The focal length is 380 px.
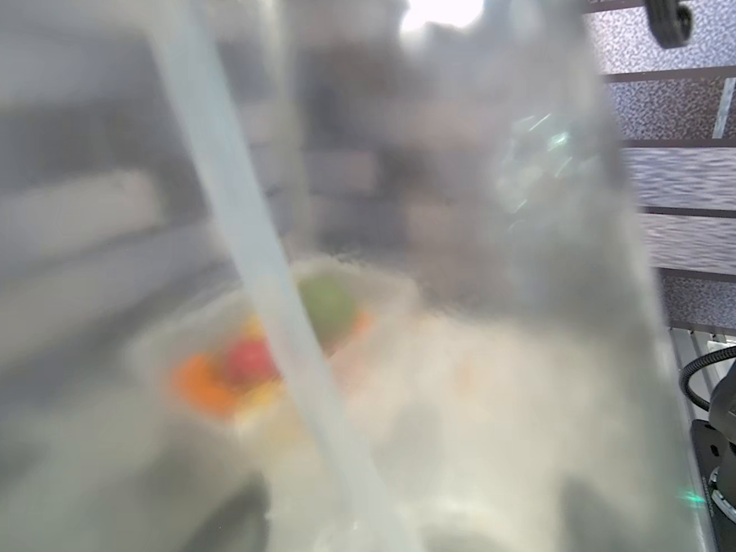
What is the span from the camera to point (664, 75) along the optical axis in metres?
0.471

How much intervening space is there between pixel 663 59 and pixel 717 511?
0.508 m

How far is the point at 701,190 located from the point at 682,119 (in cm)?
10.1

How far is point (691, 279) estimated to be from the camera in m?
0.542

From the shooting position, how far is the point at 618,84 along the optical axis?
1.647 feet

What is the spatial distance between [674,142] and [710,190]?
0.274 feet

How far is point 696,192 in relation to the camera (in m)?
0.498

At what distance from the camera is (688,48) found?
44.9 cm

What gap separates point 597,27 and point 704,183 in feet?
0.845

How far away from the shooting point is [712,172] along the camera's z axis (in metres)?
0.481

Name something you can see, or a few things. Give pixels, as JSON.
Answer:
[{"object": "white dip tube", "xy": [261, 229]}]

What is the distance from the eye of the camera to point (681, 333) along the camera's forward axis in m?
0.563

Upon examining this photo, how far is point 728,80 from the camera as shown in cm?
43.9

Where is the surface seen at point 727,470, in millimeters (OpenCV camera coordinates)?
(337, 171, 320)

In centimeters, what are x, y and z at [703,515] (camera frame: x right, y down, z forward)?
(31.8, 21.3, 32.6)
